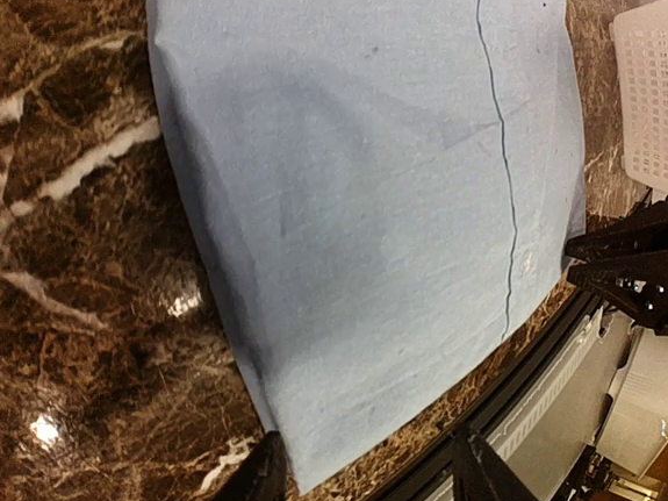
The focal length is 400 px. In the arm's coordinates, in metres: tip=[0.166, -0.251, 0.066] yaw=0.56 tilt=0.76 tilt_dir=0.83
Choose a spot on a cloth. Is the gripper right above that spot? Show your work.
Cloth: pixel (370, 115)
Spot straight below the gripper: (278, 377)
Error right in the picture ≈ 0.047 m
Error up in the picture ≈ 0.084 m
Picture right, in the arm's axes = (cos(yaw), sin(yaw)) = (cos(0.56), sin(0.56)) = (0.847, 0.531)
Picture up, in the arm's axes = (-sin(yaw), cos(yaw)) = (-0.531, 0.847)
Move = error right × picture right + error up × picture up = 0.047 × (0.847, 0.531) + 0.084 × (-0.531, 0.847) = (-0.005, 0.096) m
Goal = tip + move = (0.166, -0.251) + (-0.005, 0.096) = (0.161, -0.155) m
Distance to move = √((-0.005)² + 0.096²) = 0.096 m
Lined up (within 0.02 m)? 0.096 ≥ 0.02, so no
